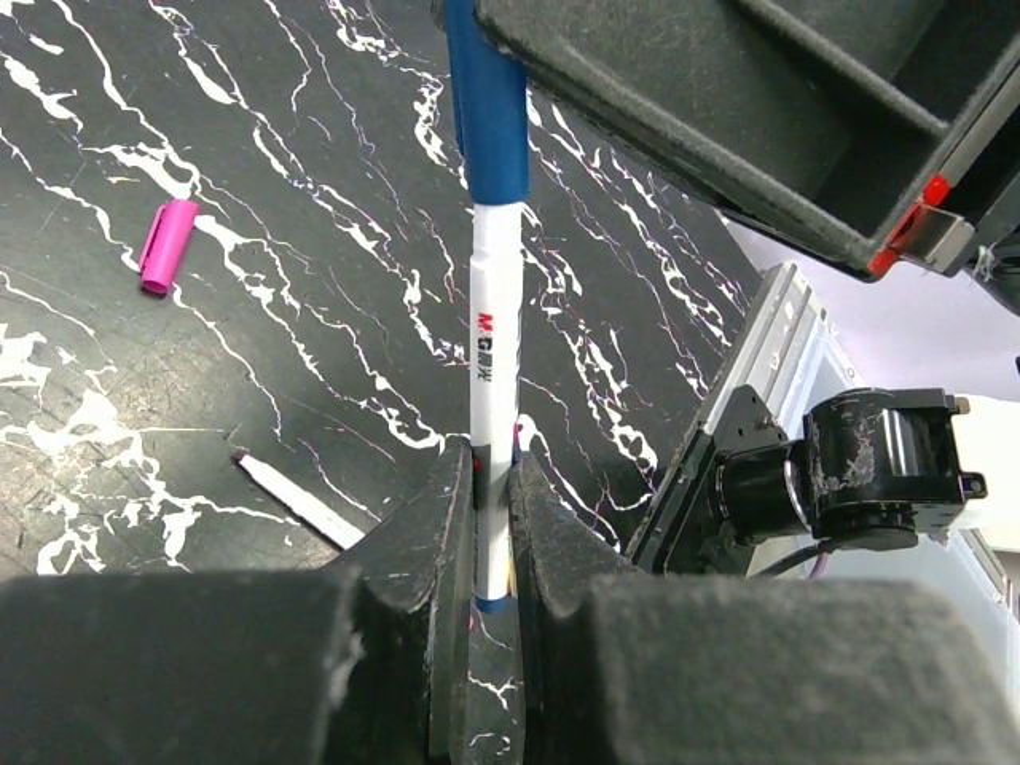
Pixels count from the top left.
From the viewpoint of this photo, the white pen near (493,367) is 118 millimetres away.
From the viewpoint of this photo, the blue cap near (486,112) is 98 millimetres away.
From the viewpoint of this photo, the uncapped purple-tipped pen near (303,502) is 264 millimetres away.
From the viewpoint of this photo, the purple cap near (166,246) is 256 millimetres away.
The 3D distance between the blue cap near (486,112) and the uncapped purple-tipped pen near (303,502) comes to 206 millimetres.
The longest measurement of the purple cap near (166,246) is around 43 millimetres.
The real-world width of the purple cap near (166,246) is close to 16 millimetres.
